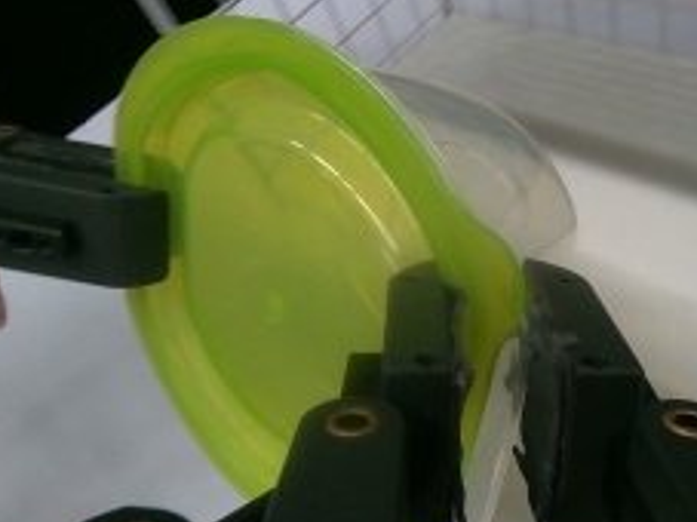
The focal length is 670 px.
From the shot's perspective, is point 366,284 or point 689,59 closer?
point 366,284

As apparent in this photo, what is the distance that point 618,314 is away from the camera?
227 millimetres

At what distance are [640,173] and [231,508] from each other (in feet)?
0.683

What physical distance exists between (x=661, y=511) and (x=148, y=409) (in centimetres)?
27.2

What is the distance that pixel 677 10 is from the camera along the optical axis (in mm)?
326

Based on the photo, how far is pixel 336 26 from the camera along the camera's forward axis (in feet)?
1.509

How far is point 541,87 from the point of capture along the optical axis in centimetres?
32.1

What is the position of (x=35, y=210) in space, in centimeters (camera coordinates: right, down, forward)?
(-6.8, -1.1, 15.5)

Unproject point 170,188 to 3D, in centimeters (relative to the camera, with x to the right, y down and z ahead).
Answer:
(-4.1, -1.7, 16.0)

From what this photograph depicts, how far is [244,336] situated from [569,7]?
0.288 metres

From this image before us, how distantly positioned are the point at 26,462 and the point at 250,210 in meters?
0.229

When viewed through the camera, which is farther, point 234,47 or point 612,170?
point 612,170

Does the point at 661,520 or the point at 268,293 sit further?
the point at 268,293

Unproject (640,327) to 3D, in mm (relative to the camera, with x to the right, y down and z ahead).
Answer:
(101, 23, 221)

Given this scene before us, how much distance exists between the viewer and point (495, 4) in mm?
382

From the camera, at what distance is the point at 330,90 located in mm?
107

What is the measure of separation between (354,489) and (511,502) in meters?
0.174

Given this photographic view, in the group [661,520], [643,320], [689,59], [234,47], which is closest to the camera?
[661,520]

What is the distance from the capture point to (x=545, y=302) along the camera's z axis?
9.1 centimetres

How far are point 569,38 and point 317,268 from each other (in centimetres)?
26.4

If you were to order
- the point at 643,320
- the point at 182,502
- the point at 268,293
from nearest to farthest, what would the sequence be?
1. the point at 268,293
2. the point at 643,320
3. the point at 182,502

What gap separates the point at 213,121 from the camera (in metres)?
0.141

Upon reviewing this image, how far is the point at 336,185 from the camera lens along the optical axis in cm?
12.3
